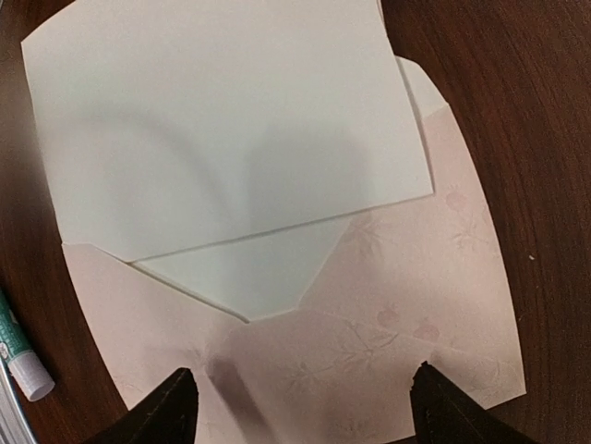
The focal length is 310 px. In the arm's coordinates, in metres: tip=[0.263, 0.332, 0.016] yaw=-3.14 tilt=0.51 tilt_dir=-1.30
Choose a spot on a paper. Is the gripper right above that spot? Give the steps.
Paper: at (319, 374)
Going straight down, the gripper lands at: (308, 378)
Gap right in the image ~ 0.004 m
Gap up in the image ~ 0.002 m
Image right, in the arm's axes = (cos(yaw), sin(yaw)) = (cos(-3.14), sin(-3.14)) = (-1.000, -0.002)
Image up, in the arm's axes = (-sin(yaw), cos(yaw)) = (0.002, -1.000)
Move = gap right * image right + gap up * image up = 0.004 * (-1.000, -0.002) + 0.002 * (0.002, -1.000) = (-0.004, -0.002) m
New position = tip + move = (0.263, 0.332) + (-0.004, -0.002) = (0.259, 0.330) m
Length of the move = sqrt((-0.004)**2 + (-0.002)**2) = 0.004 m
Lined up (within 0.02 m)? 0.004 < 0.02, so yes
